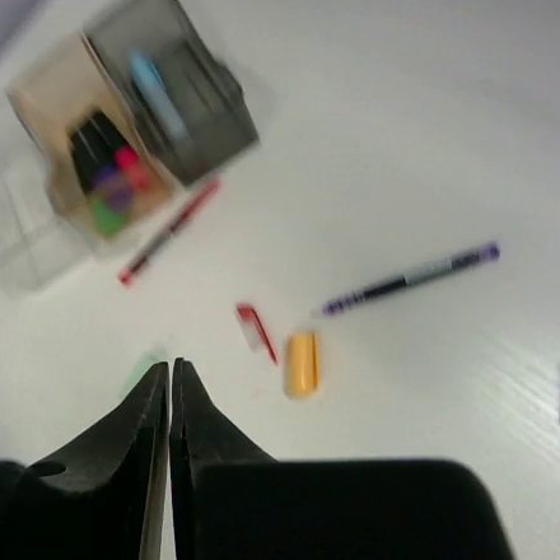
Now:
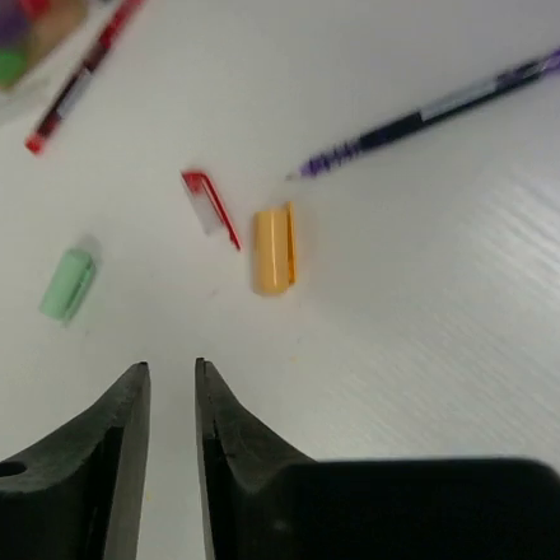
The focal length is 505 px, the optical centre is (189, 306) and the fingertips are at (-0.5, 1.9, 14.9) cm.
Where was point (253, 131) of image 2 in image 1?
[289, 280]
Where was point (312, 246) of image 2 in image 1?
[331, 364]
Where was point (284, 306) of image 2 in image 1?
[309, 407]
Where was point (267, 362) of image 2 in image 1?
[295, 450]
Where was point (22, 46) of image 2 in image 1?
[126, 212]
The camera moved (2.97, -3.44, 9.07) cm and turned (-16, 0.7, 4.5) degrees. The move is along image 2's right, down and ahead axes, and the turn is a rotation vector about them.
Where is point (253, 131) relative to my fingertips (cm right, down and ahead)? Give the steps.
Same point in image 1: (289, 280)
Lens distortion: small
Corrected for the turn = (289, 280) rotated by (16, -0.7, -4.5) degrees = (280, 125)
Shift in x = 280 - 253 = 27 px
Pixels from centre = 280 - 189 = 91 px
Depth = (focal length * move right - pixels from centre * move ahead) / shift = (505 * 2.97 - 91 * 9.07) / 27 = (1499.85 - 825.37) / 27 = 674.48 / 27 = 25.0 cm
Right of the camera = (x - centre x) * depth / focal length = (253 - 189) * 25.0 / 505 = 3.2 cm
Down from the camera = (y - centre y) * depth / focal length = (131 - 306) * 25.0 / 505 = -8.7 cm
From the fingertips = (right, down, depth) - fingertips = (3.2, -8.7, 25.0) - (-0.5, 1.9, 14.9) = (3.7, -10.6, 10.1) cm
Between the fingers? no
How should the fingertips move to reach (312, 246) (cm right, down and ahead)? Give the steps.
Same point in image 1: (331, 364)
Lens distortion: small
Corrected for the turn = (331, 364) rotated by (16, -0.7, -4.5) degrees = (324, 211)
Shift in y = 211 - 246 = -35 px
Pixels from centre = 211 - 306 = -95 px
Depth = (focal length * move down - pixels from centre * move ahead) / shift = (505 * (-3.44) - (-95) * 9.07) / (-35) = (-1737.2 - (-861.65)) / (-35) = -875.55 / (-35) = 25.0 cm
Right of the camera = (x - centre x) * depth / focal length = (312 - 189) * 25.0 / 505 = 6.1 cm
Down from the camera = (y - centre y) * depth / focal length = (246 - 306) * 25.0 / 505 = -3.0 cm
From the fingertips = (right, down, depth) - fingertips = (6.1, -3.0, 25.0) - (-0.5, 1.9, 14.9) = (6.6, -4.9, 10.1) cm
Between the fingers? no
